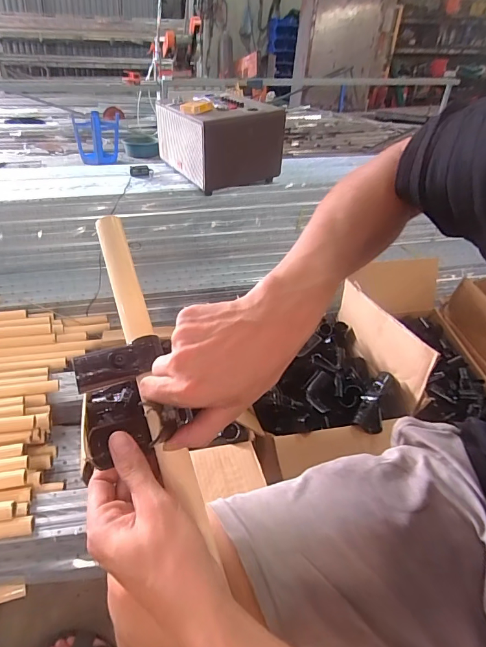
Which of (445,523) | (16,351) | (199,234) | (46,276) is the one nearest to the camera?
(445,523)

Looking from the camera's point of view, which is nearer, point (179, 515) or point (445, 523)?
point (179, 515)

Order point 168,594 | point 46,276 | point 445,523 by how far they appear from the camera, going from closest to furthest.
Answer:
point 168,594 → point 445,523 → point 46,276

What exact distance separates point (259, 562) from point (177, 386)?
0.532ft

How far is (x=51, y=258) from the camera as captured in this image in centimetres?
113.3

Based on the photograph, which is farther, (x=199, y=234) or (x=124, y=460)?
(x=199, y=234)

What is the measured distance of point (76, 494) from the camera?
726 mm

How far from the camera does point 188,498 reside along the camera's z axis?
32.9 cm

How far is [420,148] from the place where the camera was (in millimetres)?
355

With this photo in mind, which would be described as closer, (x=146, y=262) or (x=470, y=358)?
(x=470, y=358)

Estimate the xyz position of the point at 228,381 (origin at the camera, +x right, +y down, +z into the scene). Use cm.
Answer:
(-1.3, 3.9, 28.4)

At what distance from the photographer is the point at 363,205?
0.361 meters

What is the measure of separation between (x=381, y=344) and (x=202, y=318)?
622 mm

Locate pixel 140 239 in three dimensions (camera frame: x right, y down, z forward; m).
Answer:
(-0.339, -0.280, 1.210)

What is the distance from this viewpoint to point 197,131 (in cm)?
109.3

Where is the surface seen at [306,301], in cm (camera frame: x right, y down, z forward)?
(4.6, -2.0, 31.4)

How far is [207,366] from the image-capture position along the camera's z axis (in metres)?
0.279

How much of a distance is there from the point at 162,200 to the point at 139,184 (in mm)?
102

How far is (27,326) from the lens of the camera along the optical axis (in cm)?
101.7

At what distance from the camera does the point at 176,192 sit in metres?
1.164

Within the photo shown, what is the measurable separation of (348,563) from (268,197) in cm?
112.3

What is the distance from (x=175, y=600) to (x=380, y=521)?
0.656 ft

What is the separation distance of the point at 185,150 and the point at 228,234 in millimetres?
307
